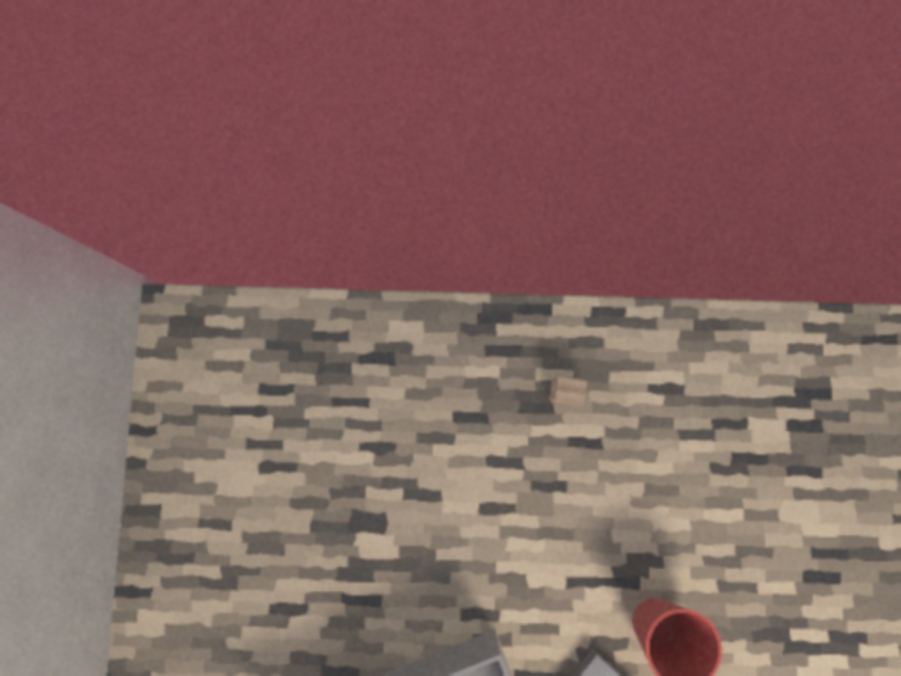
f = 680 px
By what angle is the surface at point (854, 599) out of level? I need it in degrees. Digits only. 0
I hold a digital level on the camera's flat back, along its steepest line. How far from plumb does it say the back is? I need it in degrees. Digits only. 82
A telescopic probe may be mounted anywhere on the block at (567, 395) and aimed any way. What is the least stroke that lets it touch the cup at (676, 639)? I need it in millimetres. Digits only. 204
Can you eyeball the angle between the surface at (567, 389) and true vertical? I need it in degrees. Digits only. 90
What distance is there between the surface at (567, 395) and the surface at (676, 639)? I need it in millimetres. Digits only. 270
